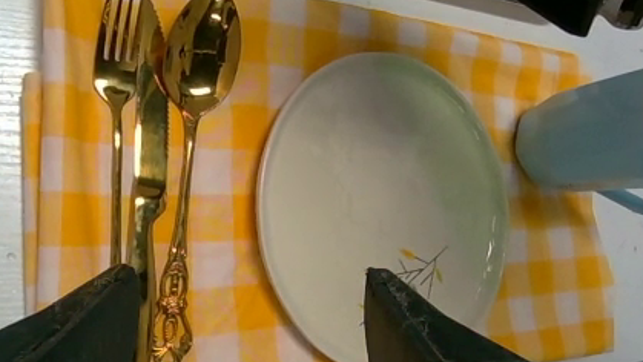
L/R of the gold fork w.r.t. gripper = left
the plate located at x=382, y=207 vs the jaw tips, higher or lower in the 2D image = higher
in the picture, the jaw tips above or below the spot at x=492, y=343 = above
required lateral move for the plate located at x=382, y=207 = right
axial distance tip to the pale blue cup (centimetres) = 22.1
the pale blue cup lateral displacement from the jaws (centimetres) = 23.1 right
